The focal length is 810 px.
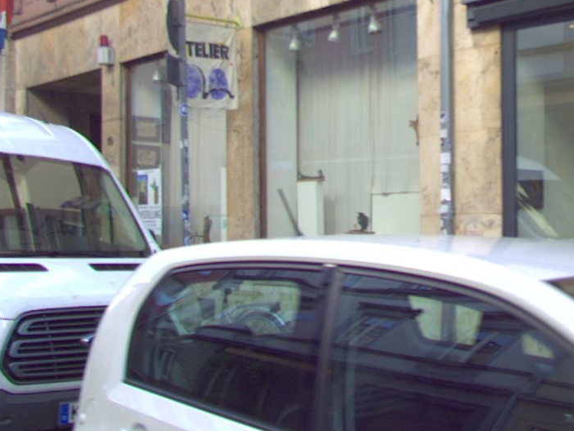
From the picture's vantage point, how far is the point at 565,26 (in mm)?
6473

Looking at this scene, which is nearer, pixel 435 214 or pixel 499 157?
pixel 499 157

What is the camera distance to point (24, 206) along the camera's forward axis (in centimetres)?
681

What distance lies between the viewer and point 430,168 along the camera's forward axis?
7.99 metres

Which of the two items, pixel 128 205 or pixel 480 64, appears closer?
pixel 128 205

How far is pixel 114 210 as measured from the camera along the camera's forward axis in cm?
616

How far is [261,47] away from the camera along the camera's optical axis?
922 cm

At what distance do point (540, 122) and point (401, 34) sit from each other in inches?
88.5

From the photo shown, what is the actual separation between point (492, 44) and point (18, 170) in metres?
3.66

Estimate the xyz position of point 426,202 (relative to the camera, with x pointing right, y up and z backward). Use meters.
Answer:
(1.42, 0.13, -8.09)

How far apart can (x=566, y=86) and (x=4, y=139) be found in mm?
4766

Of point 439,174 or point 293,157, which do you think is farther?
point 293,157

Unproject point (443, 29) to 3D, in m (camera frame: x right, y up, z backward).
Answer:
(1.38, 1.59, -7.02)

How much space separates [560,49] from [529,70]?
79 cm

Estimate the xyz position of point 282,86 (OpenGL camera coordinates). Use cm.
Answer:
(-2, 144, -947)

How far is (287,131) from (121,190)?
11.6 feet

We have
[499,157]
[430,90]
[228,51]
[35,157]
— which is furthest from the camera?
[228,51]

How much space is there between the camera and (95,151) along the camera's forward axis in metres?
6.52

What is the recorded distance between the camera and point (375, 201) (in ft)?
28.5

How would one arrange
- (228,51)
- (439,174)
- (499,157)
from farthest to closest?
(228,51) > (439,174) > (499,157)

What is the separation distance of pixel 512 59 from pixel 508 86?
213 mm

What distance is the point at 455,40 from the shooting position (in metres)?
6.84

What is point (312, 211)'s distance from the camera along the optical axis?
9.03 m
